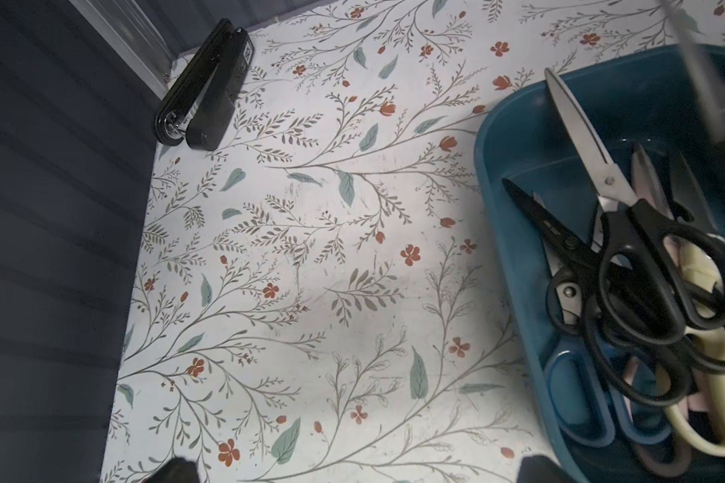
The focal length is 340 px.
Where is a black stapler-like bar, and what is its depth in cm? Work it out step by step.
Location: (194, 113)
Edges: (181, 74), (234, 101)
Apparent span = √((234 − 181)² + (101 − 74)²) = 59 px
True span ≈ 6.3 cm
Depth = focal length × true span / apparent span = 340 × 6.3 / 59 = 36.3 cm
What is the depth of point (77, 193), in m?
0.37
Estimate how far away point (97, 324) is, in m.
0.36
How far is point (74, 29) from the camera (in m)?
0.40
